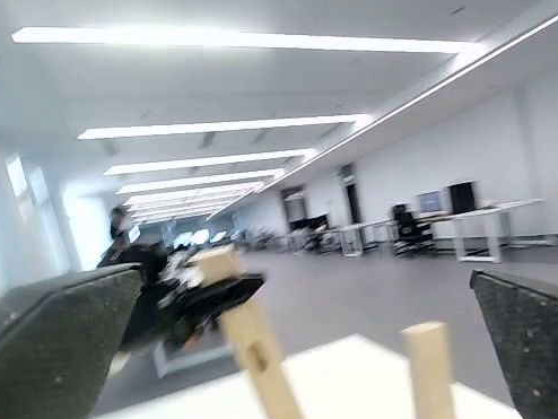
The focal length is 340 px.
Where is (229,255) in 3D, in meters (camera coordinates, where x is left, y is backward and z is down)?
(0.043, -0.301, 0.041)

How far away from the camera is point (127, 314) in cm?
9.8

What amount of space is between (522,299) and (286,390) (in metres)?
0.214

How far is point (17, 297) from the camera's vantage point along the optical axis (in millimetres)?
74

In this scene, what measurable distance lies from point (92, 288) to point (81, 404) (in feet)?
0.089

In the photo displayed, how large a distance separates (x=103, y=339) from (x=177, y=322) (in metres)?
0.215

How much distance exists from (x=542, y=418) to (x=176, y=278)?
0.278 meters

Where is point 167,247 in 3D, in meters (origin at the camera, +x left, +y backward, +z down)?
(0.101, -0.322, 0.036)

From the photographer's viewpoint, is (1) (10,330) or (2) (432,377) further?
(2) (432,377)

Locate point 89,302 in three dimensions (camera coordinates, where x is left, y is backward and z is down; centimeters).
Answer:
(4.4, -8.3, 2.2)

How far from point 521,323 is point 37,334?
10.5 cm

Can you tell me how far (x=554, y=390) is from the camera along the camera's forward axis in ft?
0.206

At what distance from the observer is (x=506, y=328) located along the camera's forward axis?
0.078 metres

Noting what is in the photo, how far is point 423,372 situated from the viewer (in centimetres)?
21.1

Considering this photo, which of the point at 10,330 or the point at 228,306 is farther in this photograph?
the point at 228,306

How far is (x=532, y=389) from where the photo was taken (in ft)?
0.224

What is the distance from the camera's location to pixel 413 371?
215mm

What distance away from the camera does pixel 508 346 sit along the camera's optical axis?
0.077 metres

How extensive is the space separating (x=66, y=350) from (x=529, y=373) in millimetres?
104

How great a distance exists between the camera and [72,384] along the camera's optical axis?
7.7cm

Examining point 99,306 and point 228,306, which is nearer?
point 99,306
